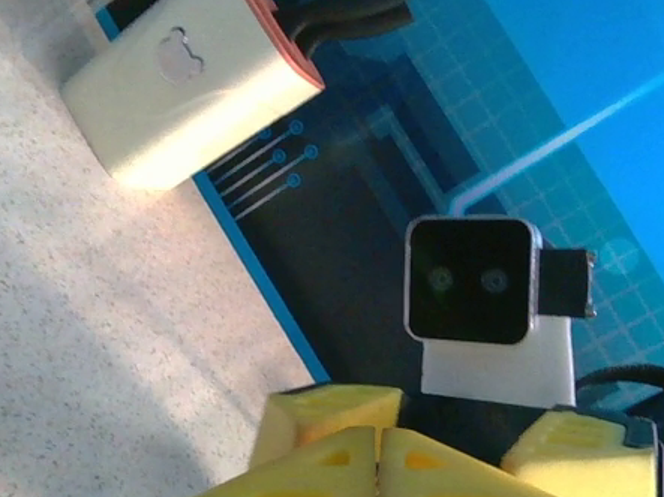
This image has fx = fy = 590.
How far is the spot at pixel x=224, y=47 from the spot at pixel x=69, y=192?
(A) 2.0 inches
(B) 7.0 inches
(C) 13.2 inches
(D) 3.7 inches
B
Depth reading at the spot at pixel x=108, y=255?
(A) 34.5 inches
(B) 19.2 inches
B
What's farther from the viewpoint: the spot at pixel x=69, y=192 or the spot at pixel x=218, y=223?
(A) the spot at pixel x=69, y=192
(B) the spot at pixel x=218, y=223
B
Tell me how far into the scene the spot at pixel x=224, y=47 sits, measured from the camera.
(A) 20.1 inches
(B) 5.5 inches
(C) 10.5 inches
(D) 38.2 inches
A
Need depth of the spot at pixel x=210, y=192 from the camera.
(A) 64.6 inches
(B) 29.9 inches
B
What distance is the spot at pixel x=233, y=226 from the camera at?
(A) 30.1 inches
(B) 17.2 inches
A
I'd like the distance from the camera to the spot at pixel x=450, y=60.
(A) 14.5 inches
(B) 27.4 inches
B
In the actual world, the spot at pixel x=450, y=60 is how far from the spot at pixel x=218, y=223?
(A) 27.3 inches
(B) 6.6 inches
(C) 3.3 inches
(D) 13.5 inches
D
